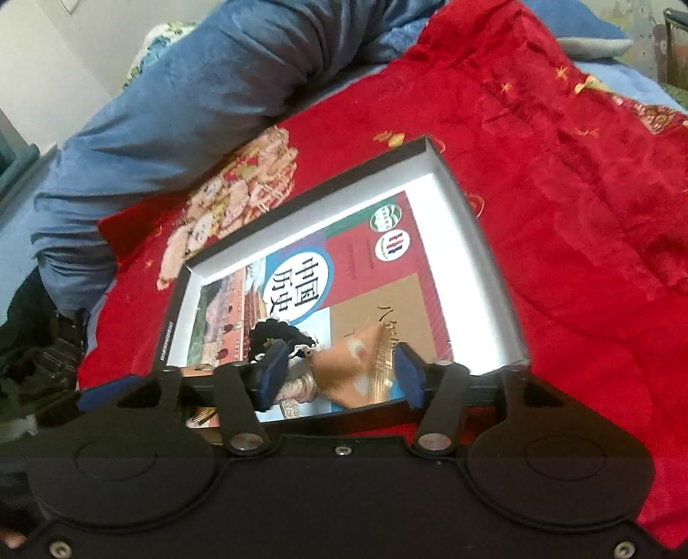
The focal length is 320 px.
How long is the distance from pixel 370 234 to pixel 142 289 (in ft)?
1.45

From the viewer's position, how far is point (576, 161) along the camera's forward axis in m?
0.20

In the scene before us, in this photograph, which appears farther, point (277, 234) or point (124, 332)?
point (124, 332)

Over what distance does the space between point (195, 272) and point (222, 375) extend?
329mm

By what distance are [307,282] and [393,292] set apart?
0.09 meters

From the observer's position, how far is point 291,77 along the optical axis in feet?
1.79

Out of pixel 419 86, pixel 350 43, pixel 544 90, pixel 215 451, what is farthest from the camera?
pixel 350 43

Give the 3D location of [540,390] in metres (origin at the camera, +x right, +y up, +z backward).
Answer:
(0.054, -0.032, -0.071)

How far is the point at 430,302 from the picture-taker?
0.677 ft

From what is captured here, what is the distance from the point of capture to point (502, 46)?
33.2 cm

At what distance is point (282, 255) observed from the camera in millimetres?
323

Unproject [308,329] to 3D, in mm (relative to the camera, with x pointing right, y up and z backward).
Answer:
(-27, -46, -251)

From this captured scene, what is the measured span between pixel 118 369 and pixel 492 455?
0.51 metres

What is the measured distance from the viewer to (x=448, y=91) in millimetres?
364

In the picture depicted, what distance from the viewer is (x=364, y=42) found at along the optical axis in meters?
0.55

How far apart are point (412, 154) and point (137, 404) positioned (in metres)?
0.28

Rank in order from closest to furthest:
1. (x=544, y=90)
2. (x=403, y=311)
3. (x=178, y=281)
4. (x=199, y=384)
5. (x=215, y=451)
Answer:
(x=215, y=451)
(x=199, y=384)
(x=403, y=311)
(x=544, y=90)
(x=178, y=281)

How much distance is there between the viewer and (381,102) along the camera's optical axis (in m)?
0.43

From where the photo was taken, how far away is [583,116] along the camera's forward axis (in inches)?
8.54

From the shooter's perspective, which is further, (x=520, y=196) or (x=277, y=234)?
(x=277, y=234)

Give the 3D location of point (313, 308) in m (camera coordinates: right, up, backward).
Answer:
(-0.024, -0.030, -0.261)

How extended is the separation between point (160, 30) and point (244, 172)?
701 mm

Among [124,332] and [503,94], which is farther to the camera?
[124,332]
